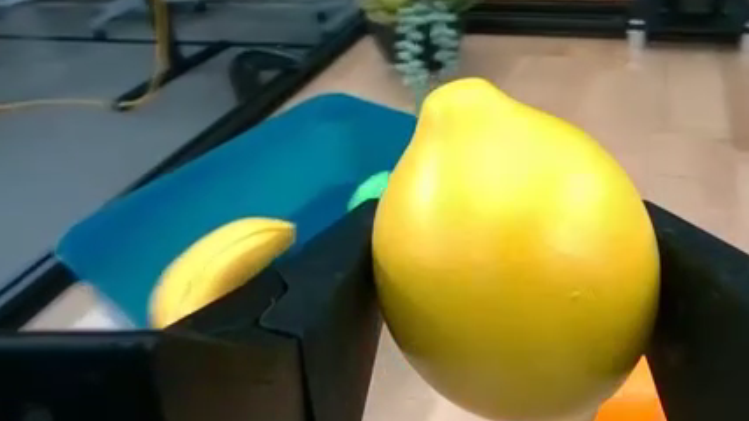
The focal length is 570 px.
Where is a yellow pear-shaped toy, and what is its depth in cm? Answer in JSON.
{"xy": [516, 248], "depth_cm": 6.5}
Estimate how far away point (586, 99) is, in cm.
48.9
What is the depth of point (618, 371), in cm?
7.1
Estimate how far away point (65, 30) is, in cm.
371.8
